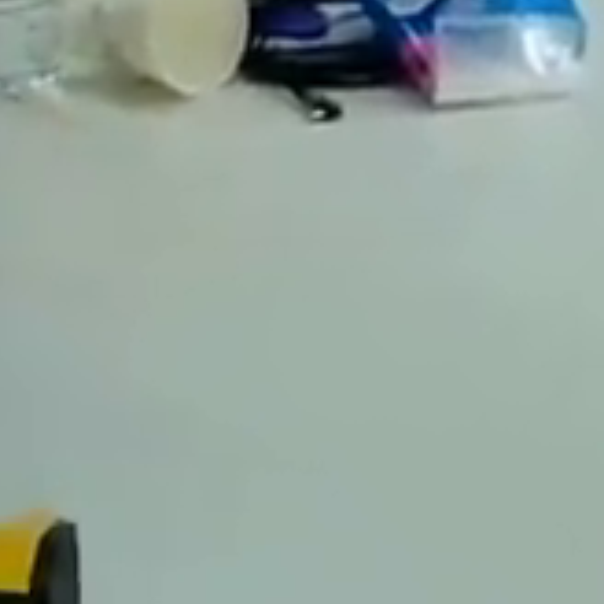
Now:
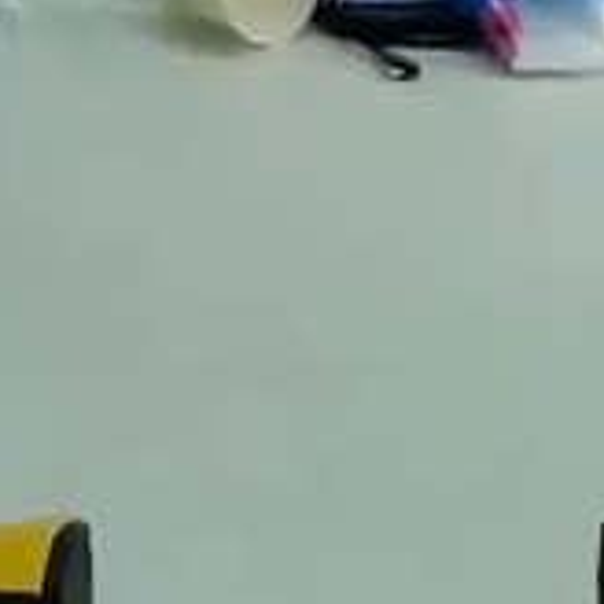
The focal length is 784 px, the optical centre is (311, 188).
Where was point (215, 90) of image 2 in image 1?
[149, 140]
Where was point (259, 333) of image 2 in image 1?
[178, 361]
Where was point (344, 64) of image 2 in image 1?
[270, 108]
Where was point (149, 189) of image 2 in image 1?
[82, 235]
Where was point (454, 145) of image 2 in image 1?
[375, 178]
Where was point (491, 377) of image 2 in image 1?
[397, 391]
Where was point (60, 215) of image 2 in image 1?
[0, 263]
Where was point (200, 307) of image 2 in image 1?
[125, 340]
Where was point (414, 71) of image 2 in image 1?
[336, 111]
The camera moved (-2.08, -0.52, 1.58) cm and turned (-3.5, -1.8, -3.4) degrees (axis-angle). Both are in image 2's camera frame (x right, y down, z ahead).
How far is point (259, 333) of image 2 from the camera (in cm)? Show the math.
Same point in image 1: (178, 361)
Lens distortion: small
Without the rotation = (178, 361) rotated by (3.5, 1.8, 3.4) degrees = (196, 303)
Shift in x = 196 − 259 = -63 px
Pixels from centre = 196 − 311 = -115 px
Depth = (focal length × move right − pixels from centre × move ahead) / shift = (784 × (-2.08) − (-115) × 1.58) / (-63) = (-1630.72 − (-181.7)) / (-63) = -1449.02 / (-63) = 23.0 cm
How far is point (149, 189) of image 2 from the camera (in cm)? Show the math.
Same point in image 1: (82, 235)
Lens distortion: too large to triangulate
Estimated depth ≈ 28.8 cm
